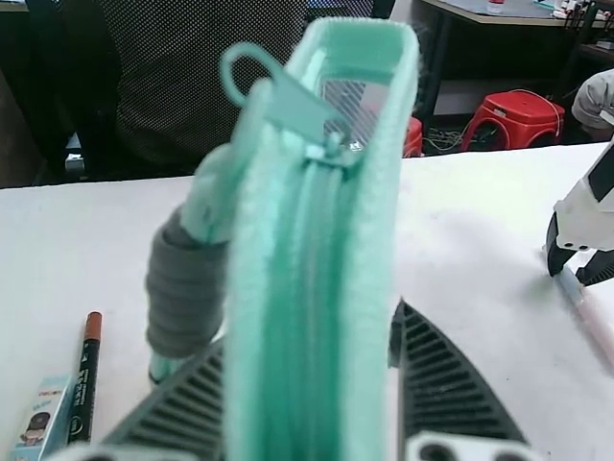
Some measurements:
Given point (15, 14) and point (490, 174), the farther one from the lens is point (15, 14).
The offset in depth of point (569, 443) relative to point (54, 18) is -245 mm.
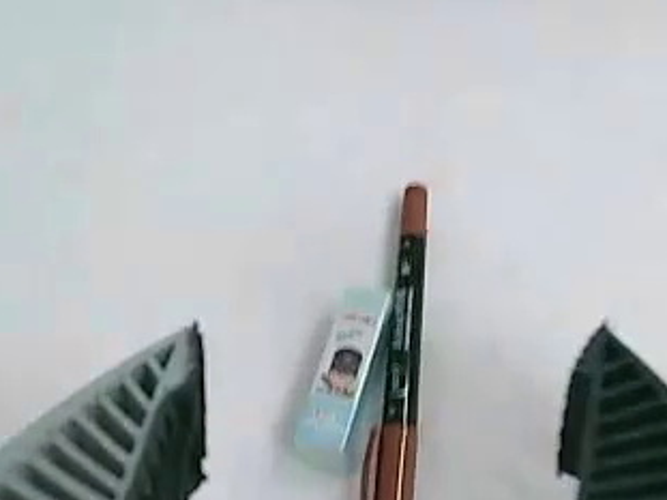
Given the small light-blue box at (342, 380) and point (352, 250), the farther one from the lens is point (352, 250).
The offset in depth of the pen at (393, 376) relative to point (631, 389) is 197 mm.
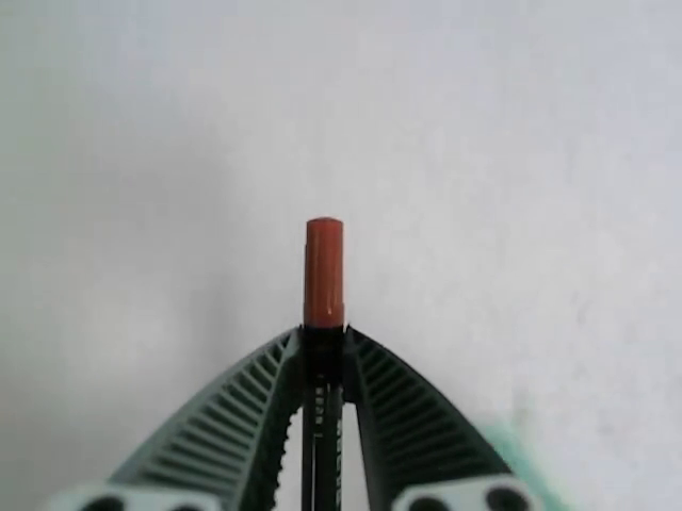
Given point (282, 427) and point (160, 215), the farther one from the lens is point (160, 215).
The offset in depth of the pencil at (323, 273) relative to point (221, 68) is -69 mm.
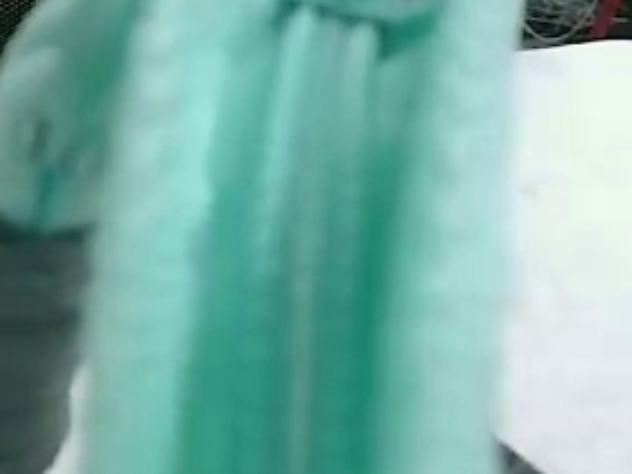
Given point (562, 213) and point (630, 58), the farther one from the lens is point (630, 58).
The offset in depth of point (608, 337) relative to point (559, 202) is -71 mm.
